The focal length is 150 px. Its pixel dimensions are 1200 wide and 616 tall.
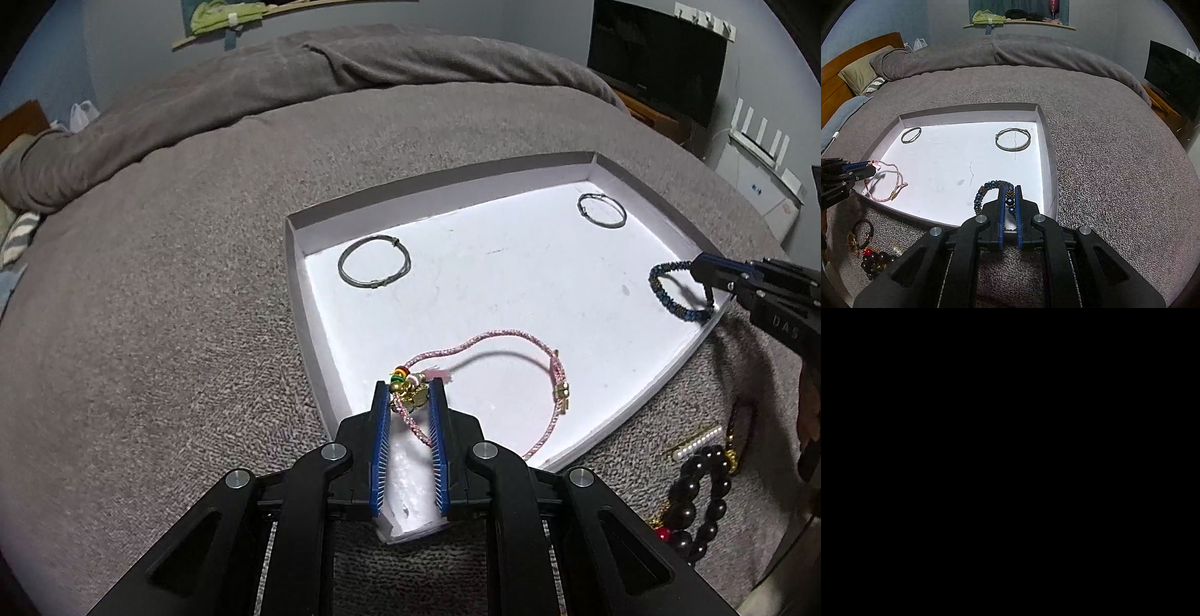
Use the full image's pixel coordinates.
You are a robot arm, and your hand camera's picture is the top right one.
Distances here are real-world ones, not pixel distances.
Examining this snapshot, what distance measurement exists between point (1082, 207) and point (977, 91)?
36.6 centimetres

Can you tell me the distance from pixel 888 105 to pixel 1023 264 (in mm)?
649

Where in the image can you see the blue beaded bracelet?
(984, 192)

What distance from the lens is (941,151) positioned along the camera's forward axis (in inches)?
8.10

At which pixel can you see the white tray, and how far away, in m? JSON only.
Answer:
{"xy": [1046, 133], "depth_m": 0.179}

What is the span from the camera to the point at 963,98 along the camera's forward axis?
1.104 ft

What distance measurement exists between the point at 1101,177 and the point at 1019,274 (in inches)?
5.70

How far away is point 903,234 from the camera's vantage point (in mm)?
112

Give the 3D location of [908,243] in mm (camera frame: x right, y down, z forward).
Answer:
(-106, 93, 106)

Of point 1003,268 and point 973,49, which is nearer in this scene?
point 1003,268

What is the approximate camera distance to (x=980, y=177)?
0.170 m

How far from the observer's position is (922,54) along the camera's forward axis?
75.9cm

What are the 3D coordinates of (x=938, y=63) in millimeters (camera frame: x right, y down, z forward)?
(-391, -505, 622)

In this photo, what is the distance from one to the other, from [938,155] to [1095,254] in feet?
0.706

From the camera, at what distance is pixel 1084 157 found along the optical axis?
0.181 metres

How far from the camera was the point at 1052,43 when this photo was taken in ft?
1.759

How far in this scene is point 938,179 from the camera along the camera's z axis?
0.557 feet

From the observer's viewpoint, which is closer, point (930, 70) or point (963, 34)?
point (930, 70)

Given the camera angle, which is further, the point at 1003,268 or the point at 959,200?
the point at 959,200
